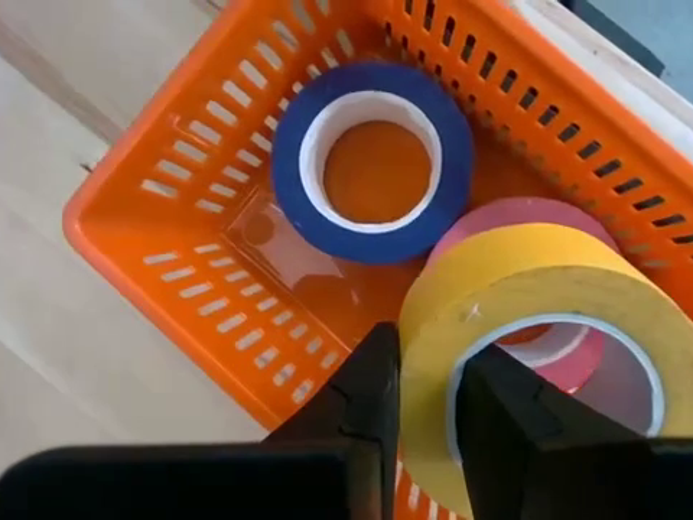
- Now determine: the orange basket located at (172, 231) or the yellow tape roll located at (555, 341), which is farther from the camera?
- Depth comparison of the orange basket located at (172, 231) and the yellow tape roll located at (555, 341): the farther is the orange basket.
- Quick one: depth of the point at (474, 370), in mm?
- Along the camera's viewing axis, the point at (474, 370) is 80 mm out.
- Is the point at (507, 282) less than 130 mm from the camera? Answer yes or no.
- yes
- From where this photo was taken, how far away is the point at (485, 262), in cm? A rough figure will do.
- The camera is separated from the point at (485, 262) by 8 cm.
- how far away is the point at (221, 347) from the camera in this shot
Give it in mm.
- Along the camera's viewing axis, the point at (221, 347) is 126 mm out.
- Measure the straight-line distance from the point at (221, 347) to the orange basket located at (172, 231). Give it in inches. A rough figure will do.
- From the point at (221, 347) to the orange basket located at (172, 231) it is 2 in.
